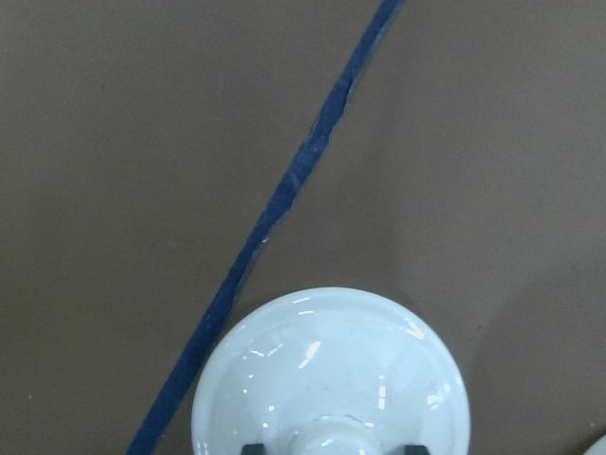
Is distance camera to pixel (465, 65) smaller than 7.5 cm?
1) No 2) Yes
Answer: 1
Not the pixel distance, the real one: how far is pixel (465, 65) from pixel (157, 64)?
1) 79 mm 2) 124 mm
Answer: 2
